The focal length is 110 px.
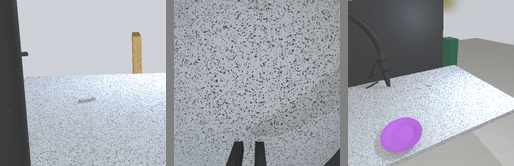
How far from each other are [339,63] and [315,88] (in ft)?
0.137

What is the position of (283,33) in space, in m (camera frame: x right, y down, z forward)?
(0.024, -0.045, 0.090)

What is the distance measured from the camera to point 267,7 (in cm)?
8.6

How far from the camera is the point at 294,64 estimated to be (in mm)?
95

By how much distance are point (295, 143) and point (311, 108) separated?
0.048 meters

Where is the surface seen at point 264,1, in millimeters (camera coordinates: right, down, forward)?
(7, -79, 85)

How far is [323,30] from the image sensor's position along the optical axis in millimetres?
88

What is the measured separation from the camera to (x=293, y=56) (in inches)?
3.70

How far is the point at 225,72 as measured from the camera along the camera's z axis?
97 millimetres

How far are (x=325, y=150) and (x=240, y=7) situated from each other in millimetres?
207

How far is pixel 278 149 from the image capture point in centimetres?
11.3

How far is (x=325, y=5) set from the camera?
82 mm

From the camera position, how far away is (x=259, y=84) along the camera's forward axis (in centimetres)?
9.9

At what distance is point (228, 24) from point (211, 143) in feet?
0.448

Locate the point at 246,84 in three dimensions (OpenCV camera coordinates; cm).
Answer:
(-1.0, 0.1, 9.9)

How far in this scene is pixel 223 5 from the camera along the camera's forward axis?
0.085m
